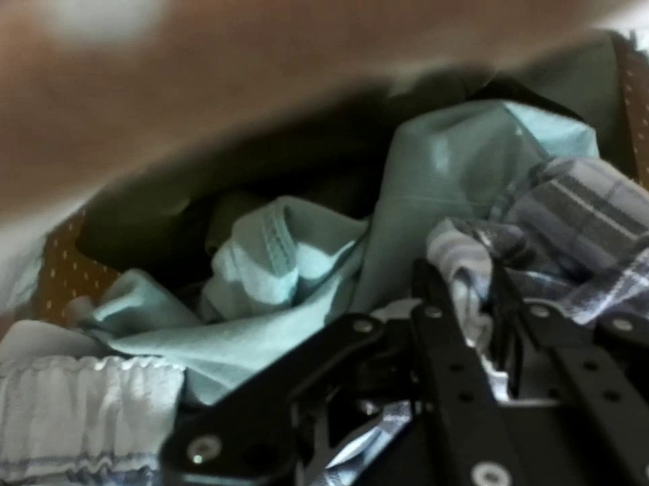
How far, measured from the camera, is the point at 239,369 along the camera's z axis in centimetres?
17.8

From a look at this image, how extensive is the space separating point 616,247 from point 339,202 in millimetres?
101

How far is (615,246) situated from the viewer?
14.4cm

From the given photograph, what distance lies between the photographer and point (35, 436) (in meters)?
0.17

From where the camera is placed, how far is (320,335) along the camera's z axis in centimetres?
11.8

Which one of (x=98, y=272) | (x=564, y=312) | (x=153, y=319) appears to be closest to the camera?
(x=564, y=312)

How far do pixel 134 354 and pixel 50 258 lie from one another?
0.09 meters

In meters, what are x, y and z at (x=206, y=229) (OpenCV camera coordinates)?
(-0.047, -0.006, 0.206)

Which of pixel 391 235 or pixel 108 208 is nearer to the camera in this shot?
pixel 391 235

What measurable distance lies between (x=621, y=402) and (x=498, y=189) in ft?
0.35

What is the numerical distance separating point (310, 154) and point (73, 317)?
0.11 metres

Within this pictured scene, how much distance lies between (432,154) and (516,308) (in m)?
0.07

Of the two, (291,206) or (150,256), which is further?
(150,256)

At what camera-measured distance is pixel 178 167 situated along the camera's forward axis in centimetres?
19.3

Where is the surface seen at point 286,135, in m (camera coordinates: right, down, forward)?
(-0.014, -0.041, 0.192)

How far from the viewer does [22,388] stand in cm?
17.3

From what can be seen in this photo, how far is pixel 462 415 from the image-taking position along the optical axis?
0.266ft

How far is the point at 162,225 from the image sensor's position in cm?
21.0

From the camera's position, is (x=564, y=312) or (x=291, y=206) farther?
(x=291, y=206)

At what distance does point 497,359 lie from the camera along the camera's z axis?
137 millimetres

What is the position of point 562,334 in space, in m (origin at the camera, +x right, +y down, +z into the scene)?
(0.057, 0.022, 0.114)

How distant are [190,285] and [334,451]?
12.4 centimetres

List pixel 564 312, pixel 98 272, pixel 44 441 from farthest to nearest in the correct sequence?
pixel 98 272 > pixel 44 441 > pixel 564 312
